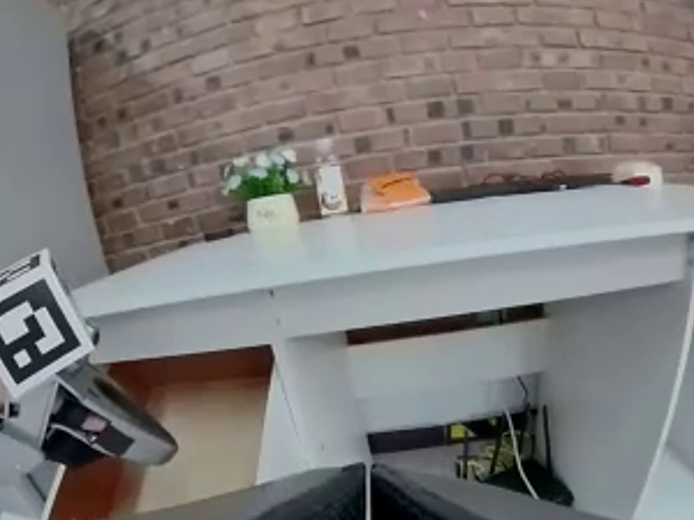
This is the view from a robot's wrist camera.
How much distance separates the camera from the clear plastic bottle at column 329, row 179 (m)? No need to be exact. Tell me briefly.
The clear plastic bottle at column 329, row 179 lies at roughly 0.77 meters from the camera.
